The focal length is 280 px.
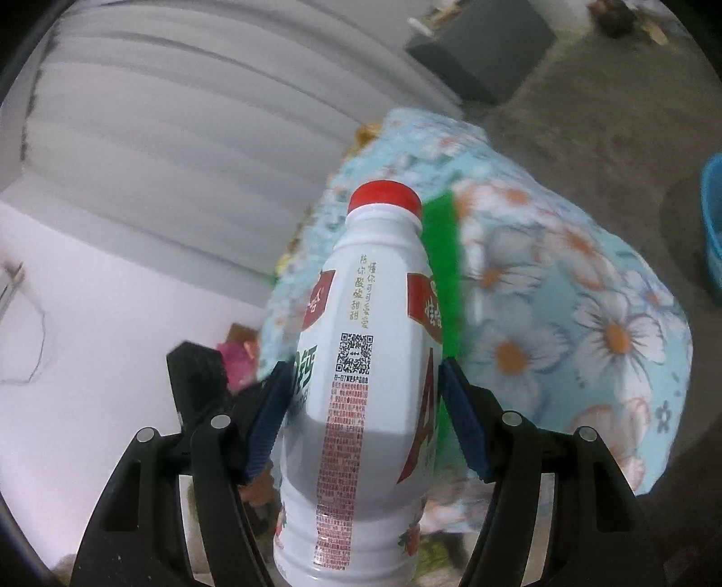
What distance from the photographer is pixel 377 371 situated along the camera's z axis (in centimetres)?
9.4

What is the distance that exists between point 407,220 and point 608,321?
12.0 cm

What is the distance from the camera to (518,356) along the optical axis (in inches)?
5.44

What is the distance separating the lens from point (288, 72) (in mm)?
816

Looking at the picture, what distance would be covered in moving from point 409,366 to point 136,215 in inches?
62.48

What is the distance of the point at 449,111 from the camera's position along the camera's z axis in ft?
3.40

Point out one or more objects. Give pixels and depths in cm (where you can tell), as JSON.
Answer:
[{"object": "blue basin", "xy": [713, 226]}, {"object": "white yoghurt-drink bottle", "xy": [361, 384], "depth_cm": 9.1}]

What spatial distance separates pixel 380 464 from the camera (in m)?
0.08

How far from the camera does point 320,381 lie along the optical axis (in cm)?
9.2

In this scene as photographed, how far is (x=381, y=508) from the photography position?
0.252 ft

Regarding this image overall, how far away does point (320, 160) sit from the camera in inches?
44.50

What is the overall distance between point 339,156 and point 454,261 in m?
1.12

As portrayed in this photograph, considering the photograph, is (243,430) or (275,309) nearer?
(243,430)

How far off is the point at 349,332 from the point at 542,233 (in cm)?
13.8

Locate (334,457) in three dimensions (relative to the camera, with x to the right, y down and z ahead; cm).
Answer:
(-1.1, 5.2, 8.1)

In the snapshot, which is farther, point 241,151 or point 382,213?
point 241,151

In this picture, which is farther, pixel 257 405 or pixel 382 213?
pixel 382 213

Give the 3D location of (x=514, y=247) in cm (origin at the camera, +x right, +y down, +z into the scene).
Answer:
(9.5, -3.3, 16.2)
